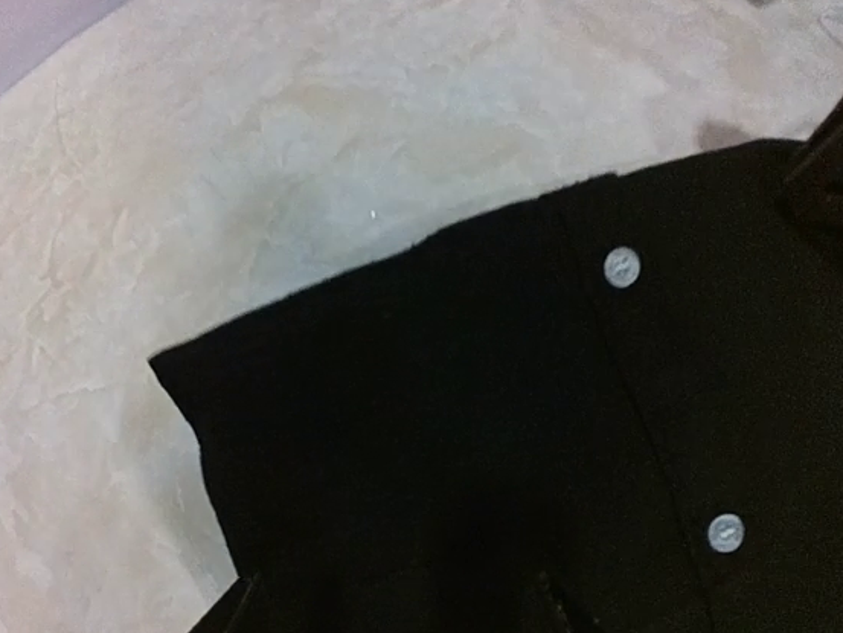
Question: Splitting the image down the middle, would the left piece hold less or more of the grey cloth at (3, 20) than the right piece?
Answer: more

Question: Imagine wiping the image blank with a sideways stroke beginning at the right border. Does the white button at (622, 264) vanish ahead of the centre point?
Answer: yes

